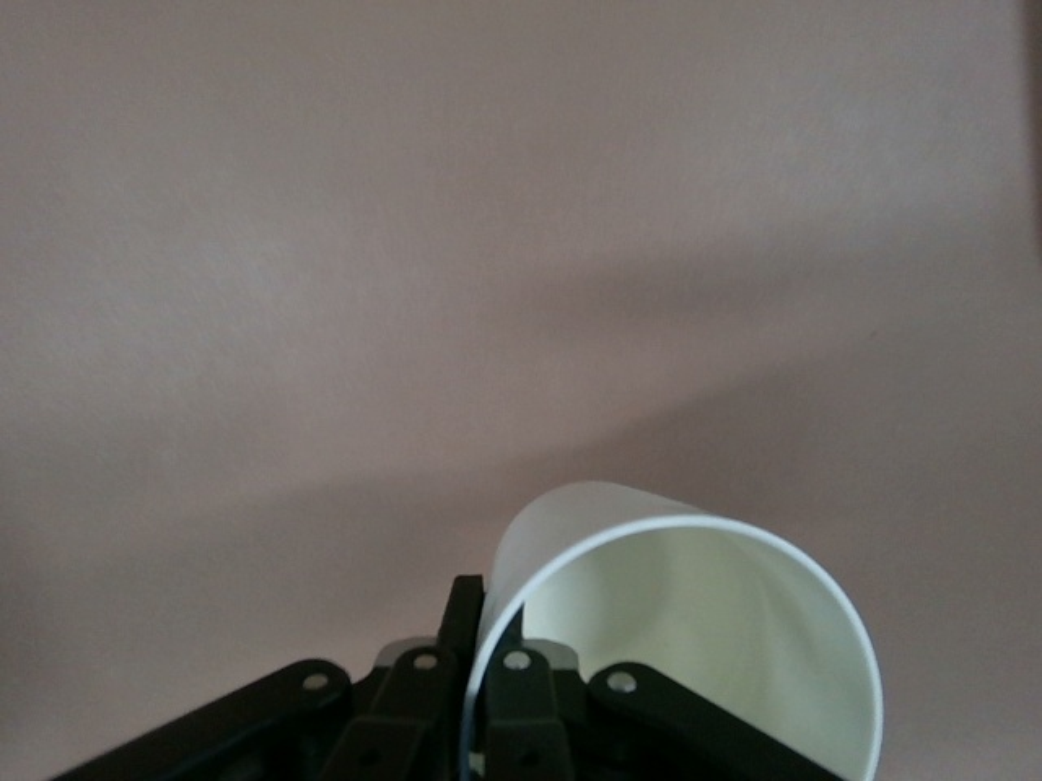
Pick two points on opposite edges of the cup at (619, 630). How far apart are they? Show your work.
Actual span: about 7.8 cm
Edges: (479, 630), (867, 631)
Span in the image = sqrt((867 - 479)^2 + (631 - 630)^2) = 388 px
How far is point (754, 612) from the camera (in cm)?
16.5
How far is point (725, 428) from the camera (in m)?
0.308
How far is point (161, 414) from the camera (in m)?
0.289
